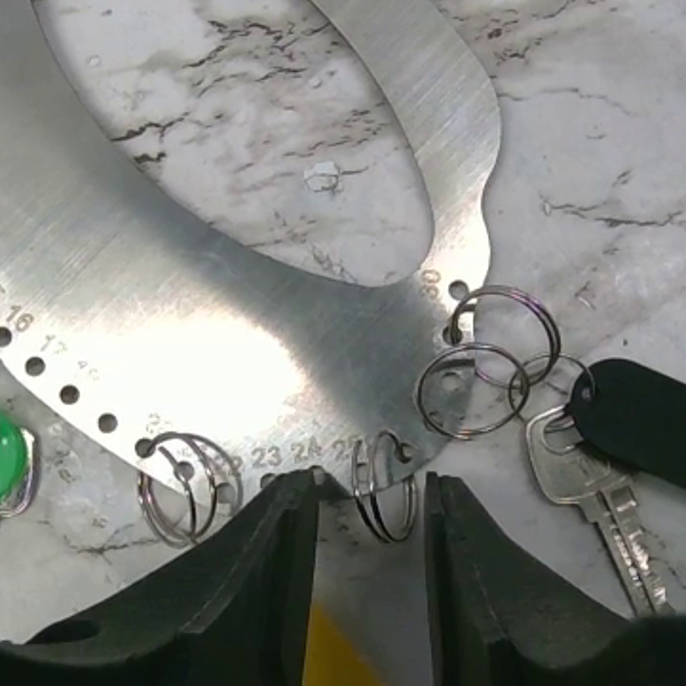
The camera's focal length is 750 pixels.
Which direction, right or left, would the black-tagged key at pixel (645, 419) travel in this view if relocated to the gripper's other side?
Answer: left
Which side of the bare metal key at pixel (572, 476) is its far side from the gripper, left or right, as the camera sees it?
Answer: right
